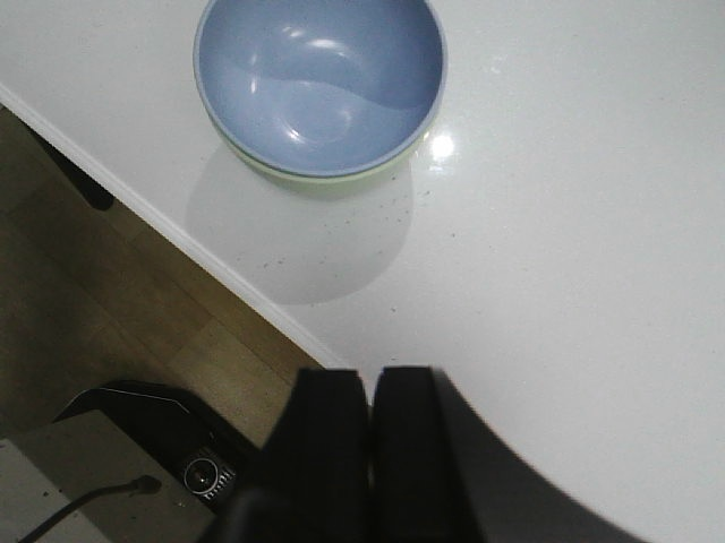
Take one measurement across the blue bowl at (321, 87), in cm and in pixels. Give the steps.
True span ≈ 12.9 cm
Edges: (198, 89), (441, 89)
Span in the image = 441 - 198 = 243 px
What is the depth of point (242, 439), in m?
1.024
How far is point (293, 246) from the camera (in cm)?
34.0
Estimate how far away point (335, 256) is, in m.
0.338
